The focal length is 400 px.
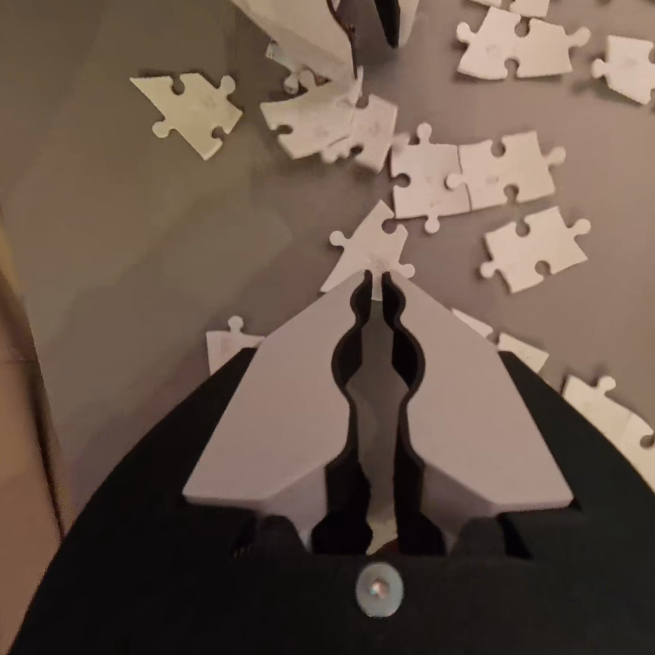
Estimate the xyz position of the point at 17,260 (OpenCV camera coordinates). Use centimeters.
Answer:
(-12.4, -2.9, 18.2)

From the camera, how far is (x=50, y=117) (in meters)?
0.173

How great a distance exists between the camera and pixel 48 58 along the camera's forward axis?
17.1 cm

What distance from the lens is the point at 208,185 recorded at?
0.164 metres

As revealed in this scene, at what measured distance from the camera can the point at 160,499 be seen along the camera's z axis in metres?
0.068

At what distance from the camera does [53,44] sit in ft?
0.558

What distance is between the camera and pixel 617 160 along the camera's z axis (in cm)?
13.3

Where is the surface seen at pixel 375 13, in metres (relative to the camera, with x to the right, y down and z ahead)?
(0.020, -0.119, 0.145)

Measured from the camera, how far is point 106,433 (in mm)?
182

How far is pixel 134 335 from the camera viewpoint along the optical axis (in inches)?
6.92

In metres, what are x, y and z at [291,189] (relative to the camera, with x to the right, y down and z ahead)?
(-0.012, -0.055, 0.158)

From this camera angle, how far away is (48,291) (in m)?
0.180

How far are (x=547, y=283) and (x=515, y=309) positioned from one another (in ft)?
0.050
